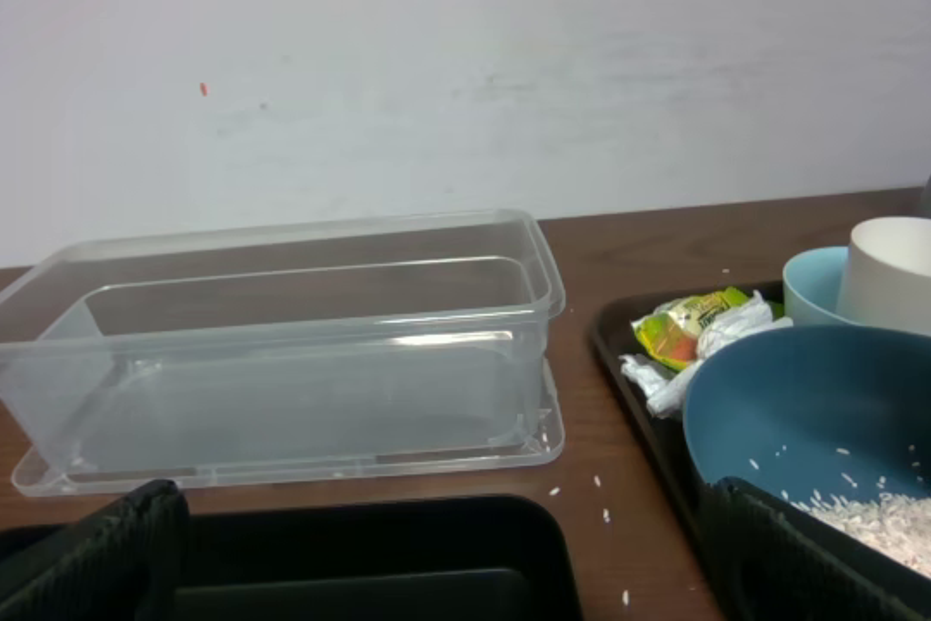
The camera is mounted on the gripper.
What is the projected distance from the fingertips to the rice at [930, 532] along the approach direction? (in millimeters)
It's 113 mm.
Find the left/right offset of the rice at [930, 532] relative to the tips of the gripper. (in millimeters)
223 mm right, approximately.
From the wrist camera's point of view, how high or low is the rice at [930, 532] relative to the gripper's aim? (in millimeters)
129 mm down in the wrist view.
